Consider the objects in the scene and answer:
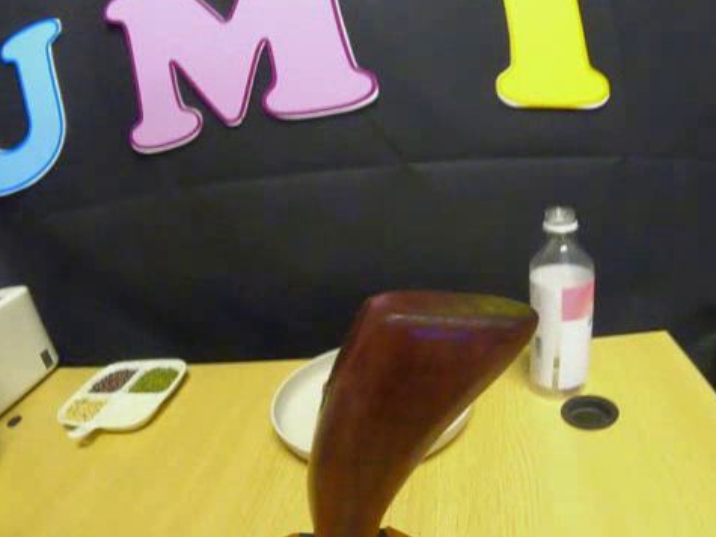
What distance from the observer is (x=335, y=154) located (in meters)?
0.611

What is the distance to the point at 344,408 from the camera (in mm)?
83

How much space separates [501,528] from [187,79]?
682 millimetres

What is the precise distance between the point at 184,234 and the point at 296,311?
8.21 inches

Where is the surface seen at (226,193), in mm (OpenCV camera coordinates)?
(-179, -120, 645)

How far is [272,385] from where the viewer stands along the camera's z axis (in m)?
0.539

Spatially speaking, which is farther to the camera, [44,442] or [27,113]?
[27,113]

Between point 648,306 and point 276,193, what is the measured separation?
568mm

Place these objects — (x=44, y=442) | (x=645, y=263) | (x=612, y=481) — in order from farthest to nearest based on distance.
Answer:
(x=645, y=263), (x=44, y=442), (x=612, y=481)

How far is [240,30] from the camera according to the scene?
0.567 m

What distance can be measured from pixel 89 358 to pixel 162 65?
1.918 feet

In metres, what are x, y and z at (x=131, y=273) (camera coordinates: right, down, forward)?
(-0.355, 0.003, 0.704)

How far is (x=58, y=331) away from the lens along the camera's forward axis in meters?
0.762

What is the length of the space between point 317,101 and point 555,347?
0.437 meters

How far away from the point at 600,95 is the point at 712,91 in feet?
0.672

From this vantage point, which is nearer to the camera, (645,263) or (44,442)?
(44,442)

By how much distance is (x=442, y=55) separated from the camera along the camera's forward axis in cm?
55.3

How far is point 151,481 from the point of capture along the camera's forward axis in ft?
1.275

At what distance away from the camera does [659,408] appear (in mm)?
358

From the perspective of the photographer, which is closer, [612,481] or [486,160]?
[612,481]

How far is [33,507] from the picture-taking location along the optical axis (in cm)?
34.8

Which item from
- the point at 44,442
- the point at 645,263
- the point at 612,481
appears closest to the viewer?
the point at 612,481

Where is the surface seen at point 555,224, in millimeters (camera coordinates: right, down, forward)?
(164, -45, 380)
